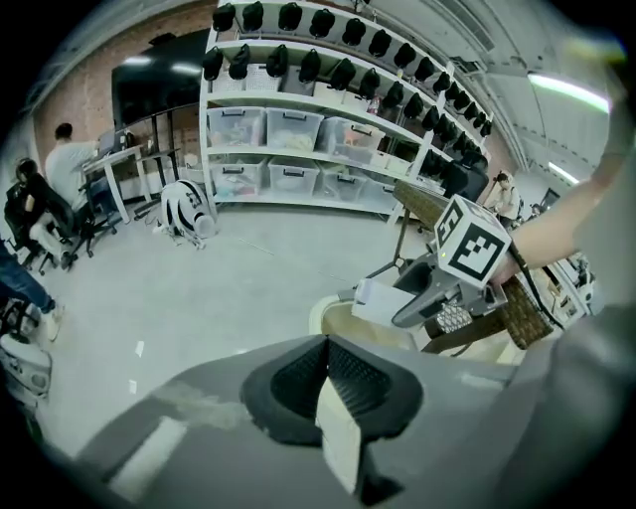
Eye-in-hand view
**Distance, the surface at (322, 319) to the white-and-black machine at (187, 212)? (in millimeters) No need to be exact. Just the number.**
1148

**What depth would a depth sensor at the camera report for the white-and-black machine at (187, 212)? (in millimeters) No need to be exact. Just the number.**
807

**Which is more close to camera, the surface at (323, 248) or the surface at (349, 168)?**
surface at (323, 248)

